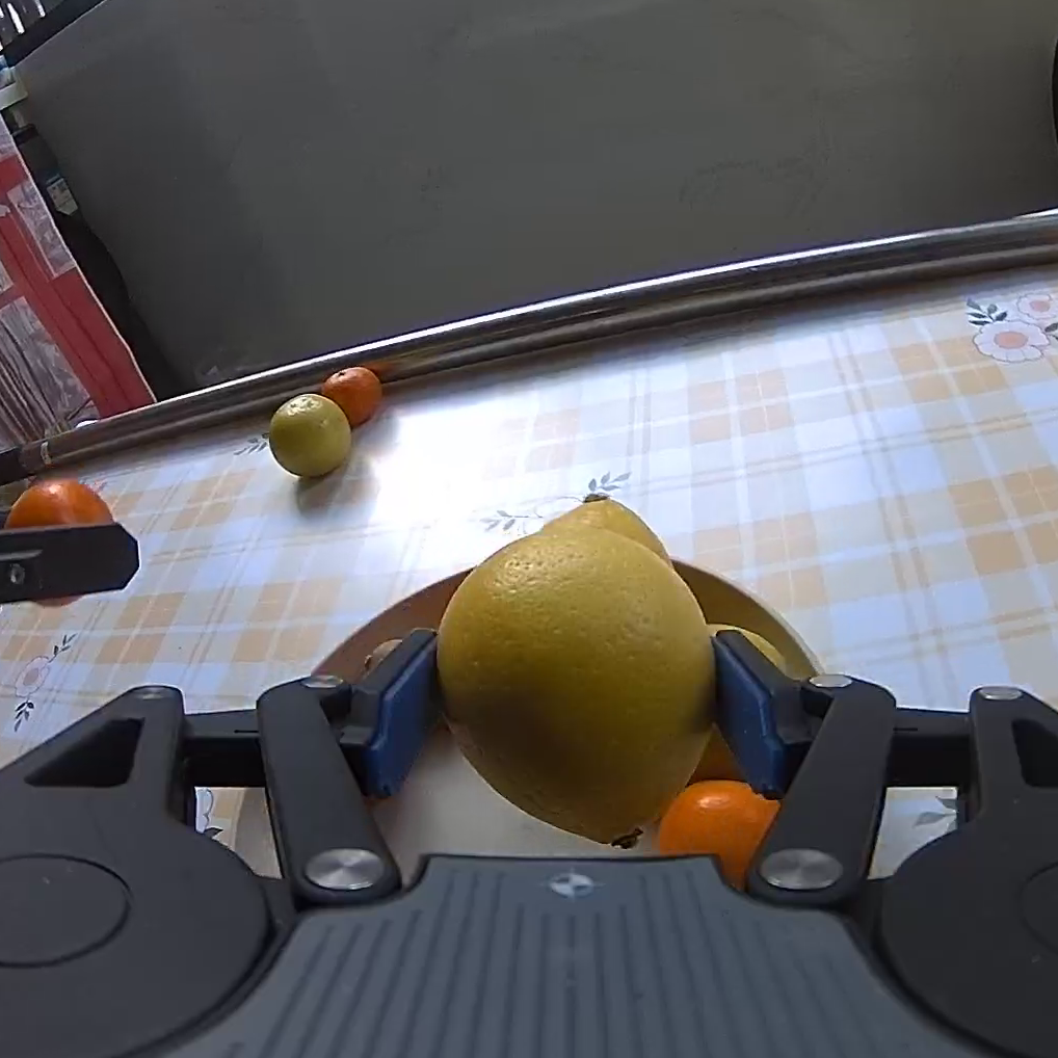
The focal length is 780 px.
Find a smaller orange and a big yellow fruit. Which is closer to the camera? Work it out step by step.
Smaller orange: pixel (354, 391), depth ≈ 45.1 cm
Big yellow fruit: pixel (574, 643), depth ≈ 11.3 cm
Depths: 11.3 < 45.1
Closer to the camera: big yellow fruit
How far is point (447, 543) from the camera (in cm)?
35.3
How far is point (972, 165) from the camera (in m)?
1.26
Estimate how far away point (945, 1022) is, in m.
0.04
